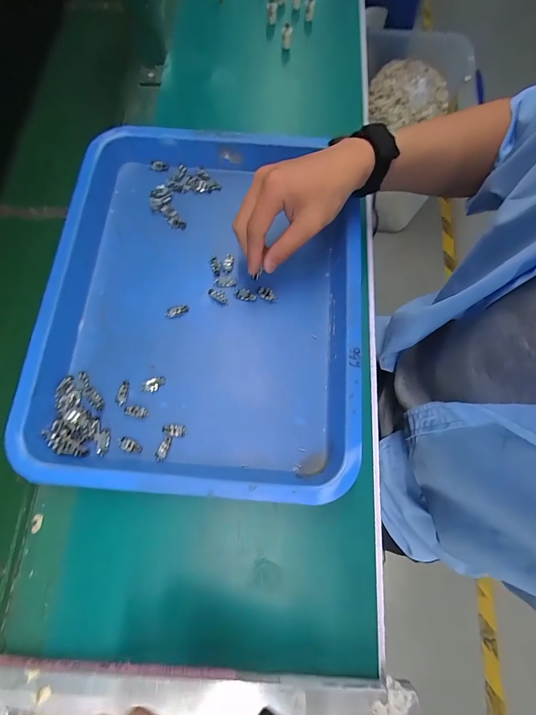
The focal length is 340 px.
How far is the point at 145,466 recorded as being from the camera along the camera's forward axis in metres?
0.34

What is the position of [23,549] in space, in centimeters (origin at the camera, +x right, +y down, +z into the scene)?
(-24.1, 18.8, 31.7)

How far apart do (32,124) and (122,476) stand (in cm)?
77.7

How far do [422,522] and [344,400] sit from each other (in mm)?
244

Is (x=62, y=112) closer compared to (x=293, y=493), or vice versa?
(x=293, y=493)

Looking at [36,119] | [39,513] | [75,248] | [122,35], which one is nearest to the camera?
[39,513]

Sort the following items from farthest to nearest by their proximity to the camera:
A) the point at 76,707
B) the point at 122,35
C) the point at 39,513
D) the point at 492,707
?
the point at 492,707 → the point at 122,35 → the point at 39,513 → the point at 76,707

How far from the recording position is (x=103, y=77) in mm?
654

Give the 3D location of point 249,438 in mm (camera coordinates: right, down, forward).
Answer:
(-21, 88, 360)

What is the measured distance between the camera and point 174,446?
0.34 m

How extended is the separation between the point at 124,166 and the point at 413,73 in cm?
109.1

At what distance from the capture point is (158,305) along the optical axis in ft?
1.28

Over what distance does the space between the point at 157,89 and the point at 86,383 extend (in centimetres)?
47.8

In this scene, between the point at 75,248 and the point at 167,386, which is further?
the point at 75,248

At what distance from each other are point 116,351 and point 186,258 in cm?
14.2

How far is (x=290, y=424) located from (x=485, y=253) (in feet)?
0.83

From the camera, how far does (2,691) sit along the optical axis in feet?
0.86

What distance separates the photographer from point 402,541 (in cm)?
49.9

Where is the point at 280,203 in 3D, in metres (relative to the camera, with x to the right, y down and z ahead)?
(0.010, -0.140, 0.311)

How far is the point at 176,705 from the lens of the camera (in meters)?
0.27

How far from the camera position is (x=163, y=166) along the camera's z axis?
458 mm

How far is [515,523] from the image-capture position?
23.9 centimetres

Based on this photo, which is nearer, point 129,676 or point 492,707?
point 129,676
